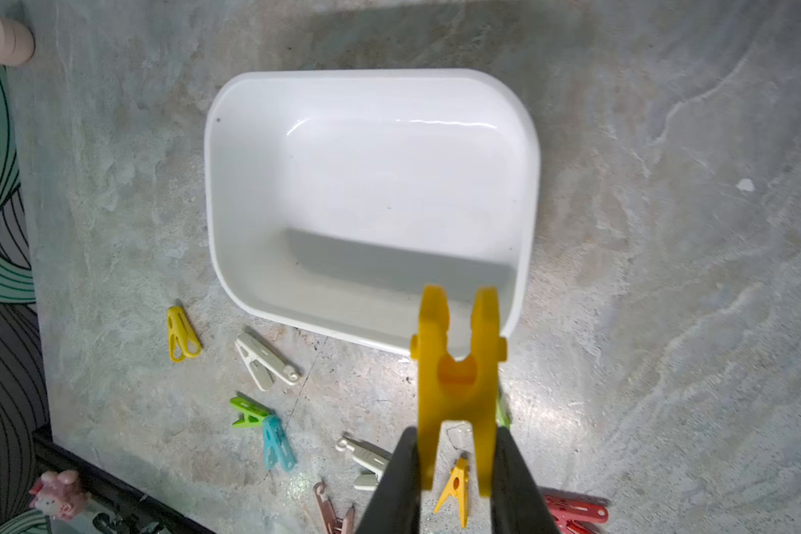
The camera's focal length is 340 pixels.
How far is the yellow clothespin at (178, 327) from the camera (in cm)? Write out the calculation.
Physical size: about 5.4 cm
Edge pixels: (172, 307), (187, 357)
Apparent size = sqrt((187 - 172)^2 + (357 - 307)^2) = 52 px
Depth = focal length * physical size / apparent size = 340 * 5.4 / 52 = 35.3 cm
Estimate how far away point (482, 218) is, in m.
0.259
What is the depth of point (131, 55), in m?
0.348
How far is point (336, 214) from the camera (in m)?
0.298
